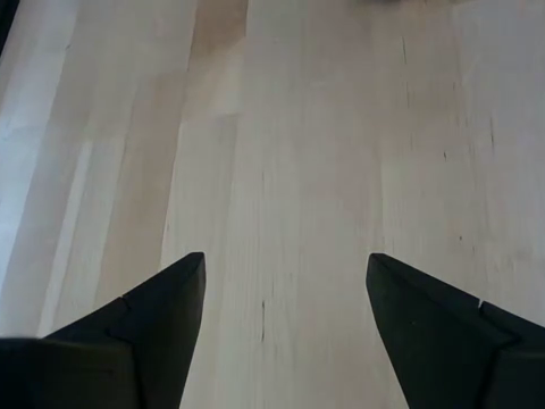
the spot at (41, 226) distance from viewpoint:
10.9 inches.
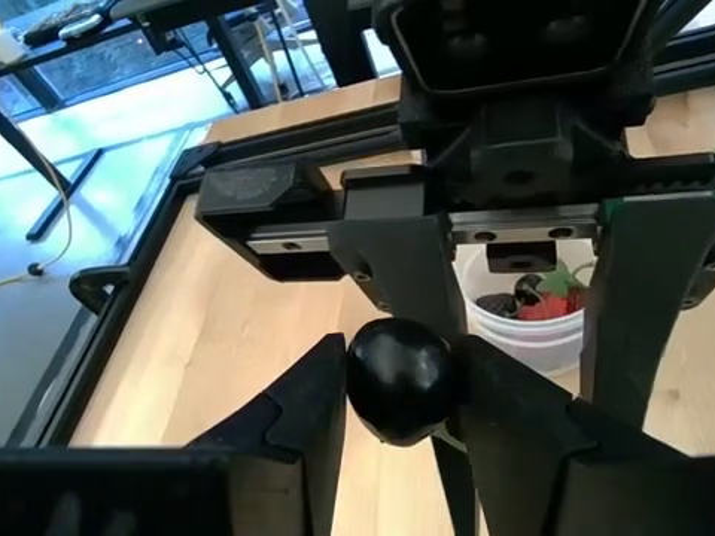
the spot at (259, 305) distance from viewpoint:
18.0 inches.
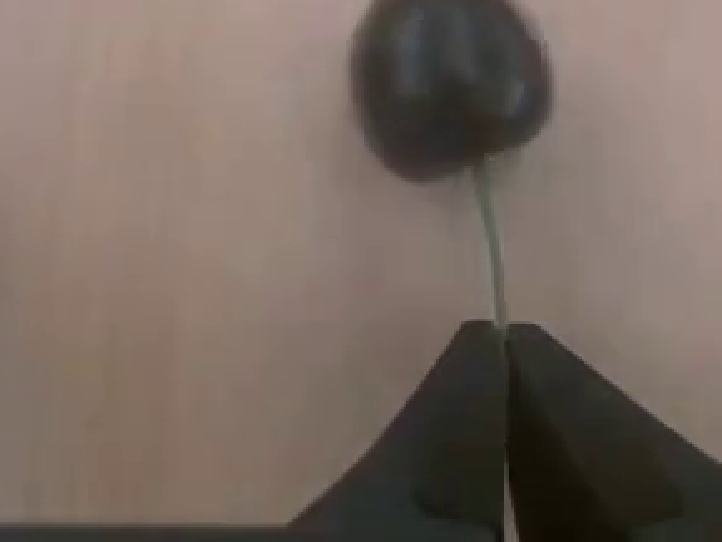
the spot at (620, 242) distance from viewpoint:
4.4 inches.
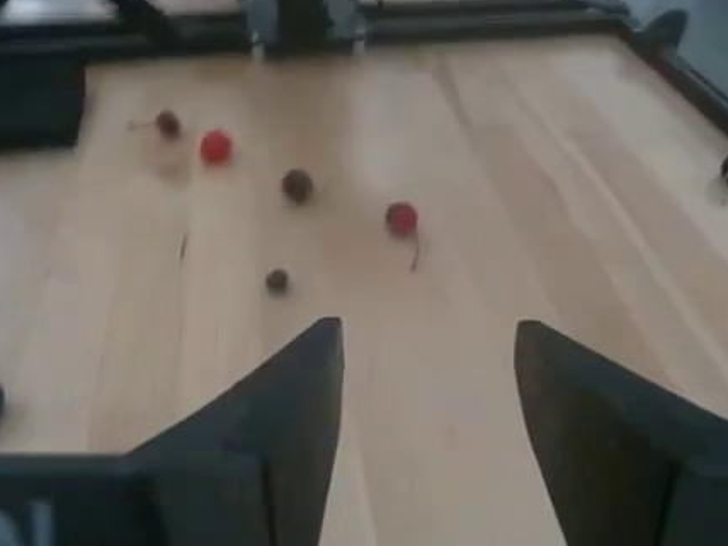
the spot at (460, 317) distance from viewpoint:
13.9 inches.
